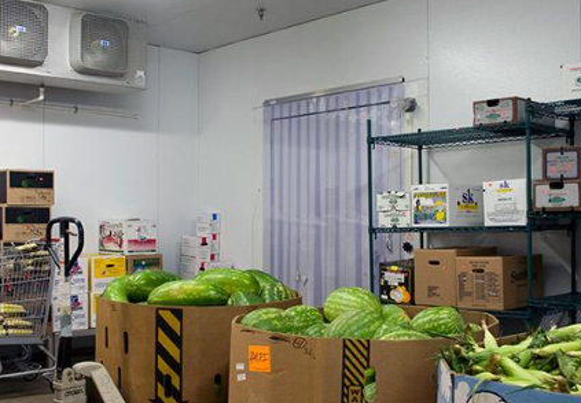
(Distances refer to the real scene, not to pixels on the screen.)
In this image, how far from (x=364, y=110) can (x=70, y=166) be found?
2.80 meters

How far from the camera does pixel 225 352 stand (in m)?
3.89

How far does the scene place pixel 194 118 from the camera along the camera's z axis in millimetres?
7570

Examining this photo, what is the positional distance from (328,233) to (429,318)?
9.75 ft

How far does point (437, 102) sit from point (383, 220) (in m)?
1.01

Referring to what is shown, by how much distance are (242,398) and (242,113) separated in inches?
169

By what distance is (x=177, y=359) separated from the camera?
3824 mm

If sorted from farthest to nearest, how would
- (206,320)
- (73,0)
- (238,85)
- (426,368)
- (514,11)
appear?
(238,85) > (73,0) > (514,11) > (206,320) > (426,368)

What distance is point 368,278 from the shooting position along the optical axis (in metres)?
5.70

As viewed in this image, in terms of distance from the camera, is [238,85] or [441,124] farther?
[238,85]

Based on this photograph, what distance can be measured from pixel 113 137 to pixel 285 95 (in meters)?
1.76

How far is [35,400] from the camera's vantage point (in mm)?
5095

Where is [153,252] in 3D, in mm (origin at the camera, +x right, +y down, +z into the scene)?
(-1295, 487, 6641)

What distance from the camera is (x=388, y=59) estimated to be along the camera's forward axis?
5672mm

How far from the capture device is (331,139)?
240 inches

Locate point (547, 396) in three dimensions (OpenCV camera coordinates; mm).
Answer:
(680, 518, 1847)

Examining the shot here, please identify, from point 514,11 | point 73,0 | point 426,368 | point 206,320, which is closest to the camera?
point 426,368

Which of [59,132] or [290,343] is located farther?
[59,132]

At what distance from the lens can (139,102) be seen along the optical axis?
23.4 feet

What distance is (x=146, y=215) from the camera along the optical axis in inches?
280

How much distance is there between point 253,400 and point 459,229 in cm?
213

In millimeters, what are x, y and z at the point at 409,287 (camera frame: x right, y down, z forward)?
(818, 588, 4811)

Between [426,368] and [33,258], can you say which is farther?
[33,258]
